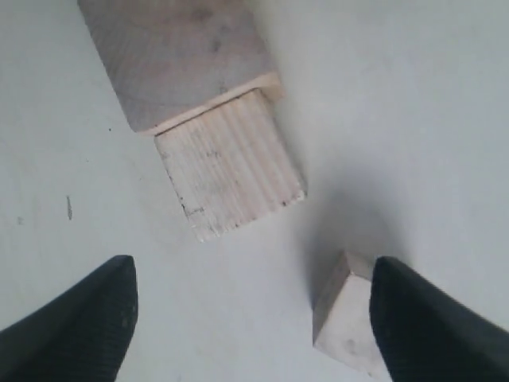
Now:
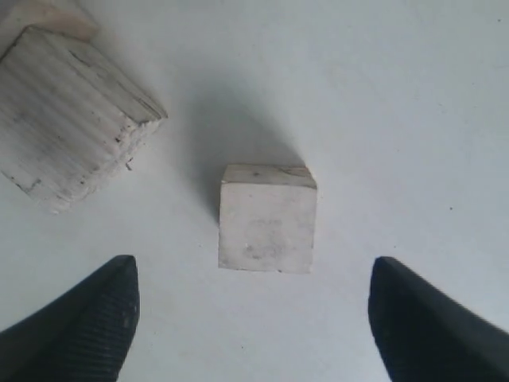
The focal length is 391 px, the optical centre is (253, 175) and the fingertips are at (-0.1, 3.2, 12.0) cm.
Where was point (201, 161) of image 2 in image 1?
[319, 238]
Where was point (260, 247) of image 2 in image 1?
[360, 345]
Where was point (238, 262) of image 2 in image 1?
[336, 351]
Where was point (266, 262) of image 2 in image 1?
[360, 361]
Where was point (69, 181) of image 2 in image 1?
[227, 220]
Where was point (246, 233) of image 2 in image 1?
[354, 328]
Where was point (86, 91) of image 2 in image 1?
[278, 155]
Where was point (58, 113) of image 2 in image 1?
[246, 162]
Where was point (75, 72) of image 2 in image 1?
[277, 137]
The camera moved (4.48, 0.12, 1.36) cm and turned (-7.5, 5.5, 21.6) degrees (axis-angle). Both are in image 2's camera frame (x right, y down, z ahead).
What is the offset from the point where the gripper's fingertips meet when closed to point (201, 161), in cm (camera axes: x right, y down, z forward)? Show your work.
Same point in image 1: (319, 238)
Lens distortion: small
With the camera's turn undone = (319, 238) rotated by (7.5, -5.5, -21.6) degrees = (290, 166)
Disparity in x = 290 - 201 = 89 px
Pixels from centre = 290 - 253 = 37 px
Depth = (focal length · move right - pixels from centre · move ahead) / disparity = (391 · 4.48 - 37 · 1.36) / 89 = (1751.68 - 50.32) / 89 = 1701.36 / 89 = 19.1 cm
Right of the camera = (x - centre x) · depth / focal length = (201 - 253) · 19.1 / 391 = -2.5 cm
Down from the camera = (y - centre y) · depth / focal length = (161 - 175) · 19.1 / 391 = -0.7 cm
From the fingertips = (right, down, depth) - fingertips = (-2.5, -0.7, 19.1) - (-0.1, 3.2, 12.0) = (-2.4, -3.9, 7.1) cm
Between the fingers? no
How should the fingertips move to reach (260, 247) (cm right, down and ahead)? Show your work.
Same point in image 1: (360, 345)
Lens distortion: small
With the camera's turn undone = (360, 345) rotated by (7.5, -5.5, -21.6) degrees = (360, 244)
Disparity in x = 360 - 260 = 100 px
Pixels from centre = 360 - 253 = 107 px
Depth = (focal length · move right - pixels from centre · move ahead) / disparity = (391 · 4.48 - 107 · 1.36) / 100 = (1751.68 - 145.52) / 100 = 1606.16 / 100 = 16.1 cm
Right of the camera = (x - centre x) · depth / focal length = (260 - 253) · 16.1 / 391 = 0.3 cm
Down from the camera = (y - centre y) · depth / focal length = (247 - 175) · 16.1 / 391 = 3.0 cm
From the fingertips = (right, down, depth) - fingertips = (0.3, 3.0, 16.1) - (-0.1, 3.2, 12.0) = (0.4, -0.2, 4.1) cm
Between the fingers? no
